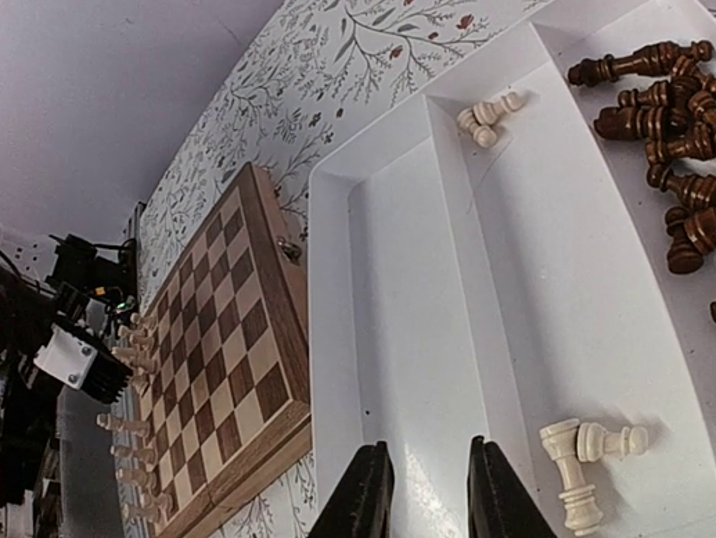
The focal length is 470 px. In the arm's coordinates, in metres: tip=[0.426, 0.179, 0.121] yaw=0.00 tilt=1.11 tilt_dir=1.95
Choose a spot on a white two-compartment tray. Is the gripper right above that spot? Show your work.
White two-compartment tray: at (496, 298)
Going straight down, the gripper lands at: (582, 457)
Error right in the image ≈ -0.040 m
Error up in the image ≈ 0.083 m
Image right, in the arm's axes = (cos(yaw), sin(yaw)) = (cos(0.00), sin(0.00)) = (1.000, 0.000)
Image up, in the arm's axes = (-sin(yaw), cos(yaw)) = (0.000, 1.000)
Move = error right · image right + error up · image up = -0.040 · (1.000, 0.000) + 0.083 · (0.000, 1.000) = (-0.040, 0.083) m
New position = tip + move = (0.426, 0.179) + (-0.040, 0.083) = (0.386, 0.262) m
Length of the move = √((-0.040)² + 0.083²) = 0.092 m
Lined up (within 0.02 m)? 0.092 ≥ 0.02, so no
